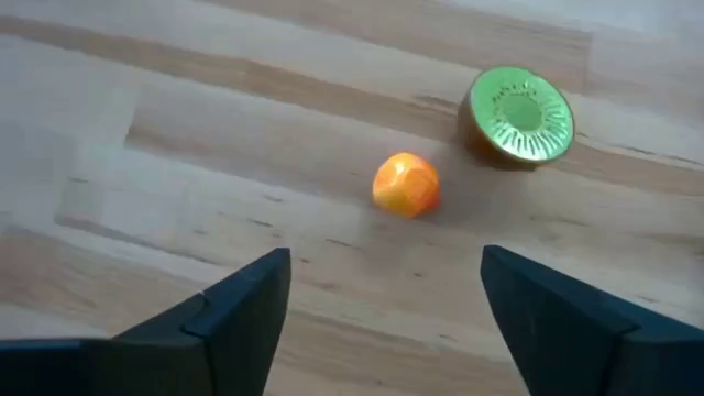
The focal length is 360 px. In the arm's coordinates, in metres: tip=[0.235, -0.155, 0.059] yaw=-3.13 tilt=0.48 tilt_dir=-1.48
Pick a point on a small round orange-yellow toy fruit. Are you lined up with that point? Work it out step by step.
Small round orange-yellow toy fruit: pixel (407, 180)
Going straight down, the gripper lands at: (385, 250)
Gap right in the picture ≈ 0.009 m
Gap up in the picture ≈ 0.031 m
Picture right, in the arm's axes = (cos(yaw), sin(yaw)) = (cos(-3.13), sin(-3.13)) = (-1.000, -0.012)
Picture up, in the arm's axes = (-sin(yaw), cos(yaw)) = (0.012, -1.000)
Move = gap right * picture right + gap up * picture up = 0.009 * (-1.000, -0.012) + 0.031 * (0.012, -1.000) = (-0.009, -0.031) m
New position = tip + move = (0.235, -0.155) + (-0.009, -0.031) = (0.226, -0.186) m
Distance to move = sqrt((-0.009)^2 + (-0.031)^2) = 0.032 m
Lined up (within 0.02 m)? 0.032 >= 0.02, so no
